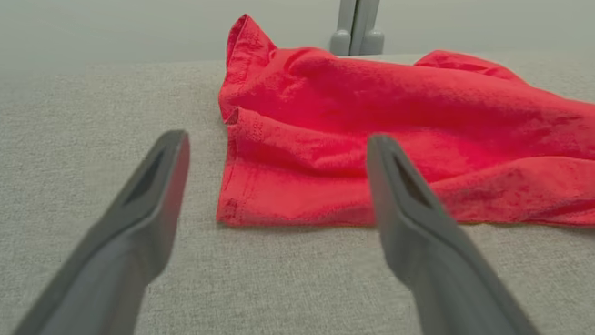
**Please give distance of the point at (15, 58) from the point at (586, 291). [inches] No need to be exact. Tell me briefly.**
The distance is about 34 in.

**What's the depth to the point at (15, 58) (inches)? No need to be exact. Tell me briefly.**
Estimated at 29 in.

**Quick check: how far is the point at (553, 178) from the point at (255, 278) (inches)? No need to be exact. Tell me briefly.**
Close to 8 in.

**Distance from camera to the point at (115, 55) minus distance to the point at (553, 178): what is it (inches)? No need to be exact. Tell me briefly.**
19 in farther.

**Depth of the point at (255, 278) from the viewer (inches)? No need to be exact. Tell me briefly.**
10 in, roughly.

